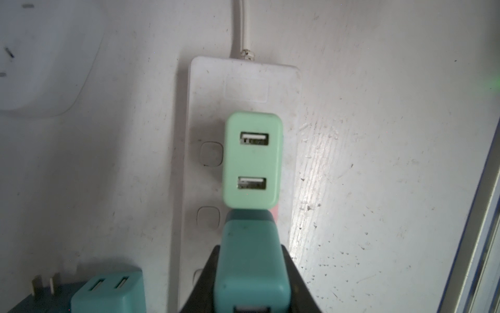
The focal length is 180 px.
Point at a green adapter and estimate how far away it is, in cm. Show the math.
Pixel: (254, 131)
Edge pixels: (223, 159), (281, 162)
Span in the image = sqrt((281 - 223)^2 + (162 - 159)^2) = 58 px
Physical span ≈ 2.5 cm
Distance from the camera = focal length * physical span / span in the image = 180 * 2.5 / 58 = 7.8 cm
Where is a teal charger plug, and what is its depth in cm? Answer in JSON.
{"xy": [112, 292], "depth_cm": 12.8}
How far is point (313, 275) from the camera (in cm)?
16.3
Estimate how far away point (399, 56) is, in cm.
15.7
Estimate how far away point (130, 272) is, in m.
0.147
